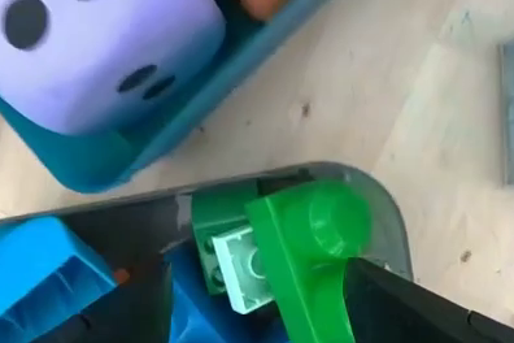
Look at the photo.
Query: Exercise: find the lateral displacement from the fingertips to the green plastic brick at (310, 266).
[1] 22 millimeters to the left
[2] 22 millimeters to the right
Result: 2
